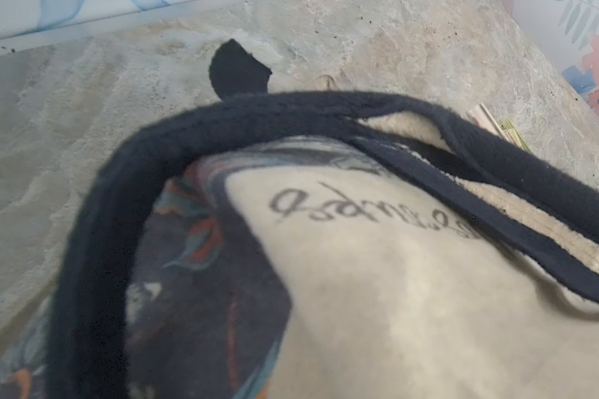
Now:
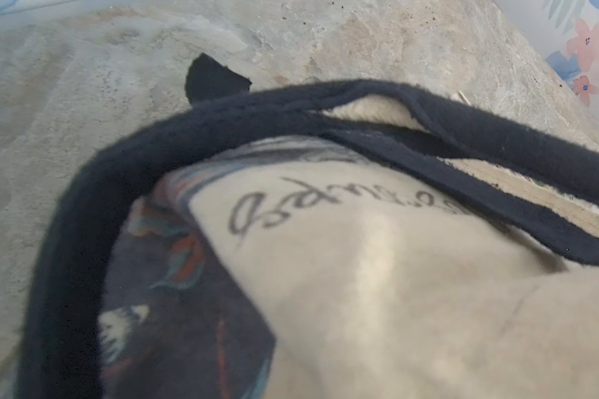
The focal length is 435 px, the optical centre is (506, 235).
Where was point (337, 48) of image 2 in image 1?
[365, 60]
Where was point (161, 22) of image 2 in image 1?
[204, 35]
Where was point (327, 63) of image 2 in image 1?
[355, 75]
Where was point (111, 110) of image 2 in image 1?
[159, 116]
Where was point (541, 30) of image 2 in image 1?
[557, 45]
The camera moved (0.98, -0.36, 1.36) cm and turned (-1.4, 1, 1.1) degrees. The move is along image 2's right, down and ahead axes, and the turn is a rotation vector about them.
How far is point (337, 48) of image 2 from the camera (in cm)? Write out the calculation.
Same point in image 1: (365, 60)
Lens distortion: small, but non-square pixels can throw off triangulation
Depth ≈ 43.4 cm
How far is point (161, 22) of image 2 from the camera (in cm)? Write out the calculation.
Same point in image 1: (204, 35)
Lens distortion: small, but non-square pixels can throw off triangulation
Depth ≈ 34.5 cm
